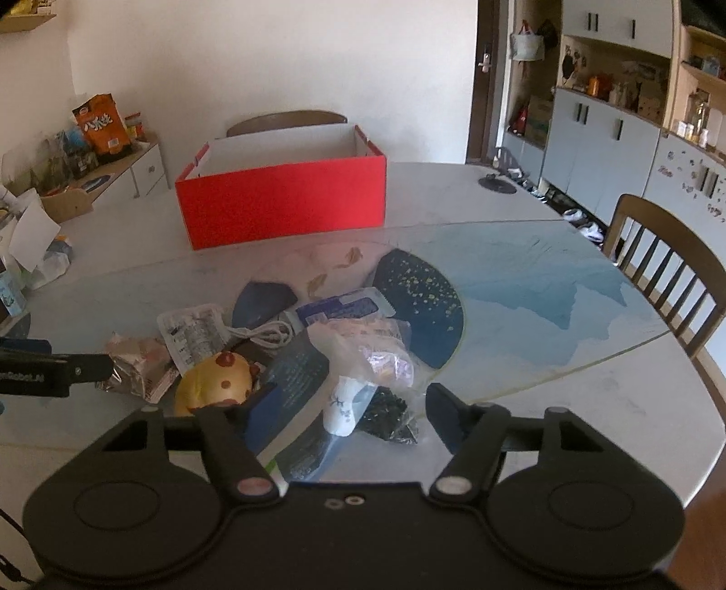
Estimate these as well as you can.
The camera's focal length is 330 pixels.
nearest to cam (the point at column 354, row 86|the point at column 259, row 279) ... the point at column 259, row 279
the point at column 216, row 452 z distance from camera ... 66mm
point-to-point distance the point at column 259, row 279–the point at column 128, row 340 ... 172mm
